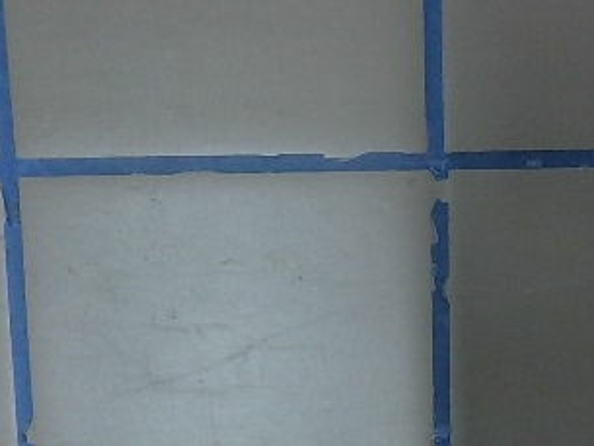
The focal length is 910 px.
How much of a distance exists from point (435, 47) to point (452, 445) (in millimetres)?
226

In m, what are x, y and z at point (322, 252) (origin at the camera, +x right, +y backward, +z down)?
(0.014, -0.513, 0.016)

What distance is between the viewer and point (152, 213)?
520mm

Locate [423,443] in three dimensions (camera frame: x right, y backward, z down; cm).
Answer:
(7.3, -52.2, 12.8)

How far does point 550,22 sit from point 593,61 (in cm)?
3.2

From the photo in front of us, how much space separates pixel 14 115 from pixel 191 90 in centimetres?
10.0

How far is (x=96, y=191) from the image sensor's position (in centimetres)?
52.1

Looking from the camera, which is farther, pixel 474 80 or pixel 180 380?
pixel 180 380

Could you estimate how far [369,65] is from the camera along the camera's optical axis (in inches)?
19.49

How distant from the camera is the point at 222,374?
1.736 ft

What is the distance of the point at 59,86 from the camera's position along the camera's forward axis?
0.52 m

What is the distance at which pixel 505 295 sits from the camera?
506mm

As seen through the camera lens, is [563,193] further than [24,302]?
No

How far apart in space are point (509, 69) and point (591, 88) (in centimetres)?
4.6

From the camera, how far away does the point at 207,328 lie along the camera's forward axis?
0.53m

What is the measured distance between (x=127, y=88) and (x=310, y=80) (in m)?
0.10

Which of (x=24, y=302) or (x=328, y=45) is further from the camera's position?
(x=24, y=302)

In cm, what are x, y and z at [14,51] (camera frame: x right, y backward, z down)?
(-15.3, -51.4, -9.4)

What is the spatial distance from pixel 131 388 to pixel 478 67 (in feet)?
0.88

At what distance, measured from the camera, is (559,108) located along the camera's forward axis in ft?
1.60

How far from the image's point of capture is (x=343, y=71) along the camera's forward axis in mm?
497
